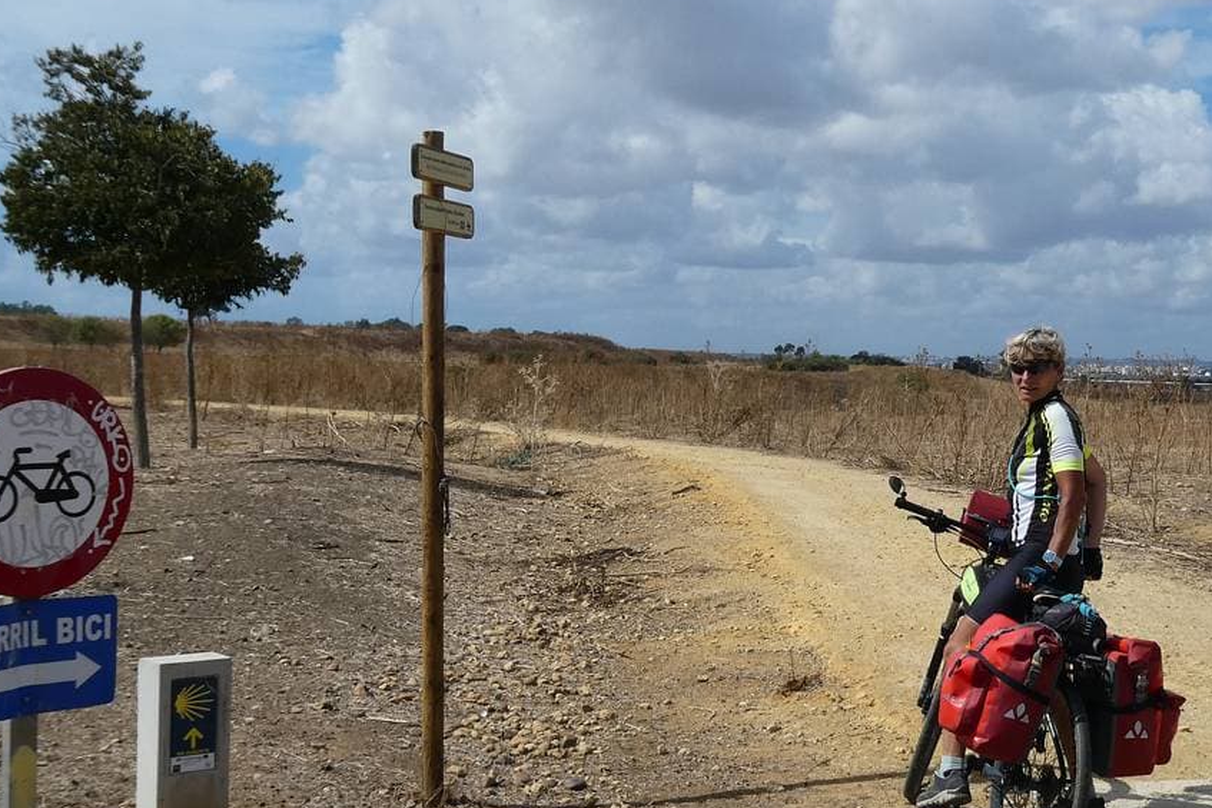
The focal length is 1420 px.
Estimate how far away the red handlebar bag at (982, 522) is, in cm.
570.7
